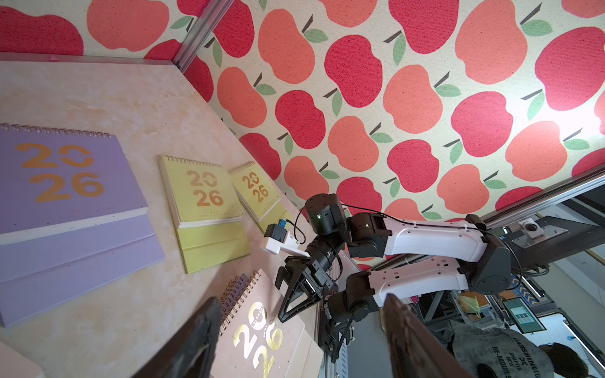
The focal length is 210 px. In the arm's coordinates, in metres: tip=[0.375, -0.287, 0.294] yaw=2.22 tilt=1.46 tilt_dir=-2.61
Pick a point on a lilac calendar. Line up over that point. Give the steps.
Lilac calendar: at (68, 183)
Going straight down, the gripper lands: below the picture
Offset right in the picture ≈ -0.158 m
Offset up in the picture ≈ 0.176 m
Picture right, in the arm's axes = (cos(yaw), sin(yaw)) = (cos(2.22), sin(2.22)) = (-0.605, 0.797)
Picture up, in the arm's axes = (-sin(yaw), cos(yaw)) = (-0.797, -0.605)
Move = offset right × picture right + offset up × picture up = -0.158 × (-0.605, 0.797) + 0.176 × (-0.797, -0.605) = (-0.045, -0.232) m
Goal = tip + move = (0.375, -0.287) + (-0.045, -0.232) = (0.330, -0.519) m
Length of the move = √((-0.045)² + (-0.232)²) = 0.236 m
Lined up to begin with (within 0.02 m)? 0.236 ≥ 0.02, so no
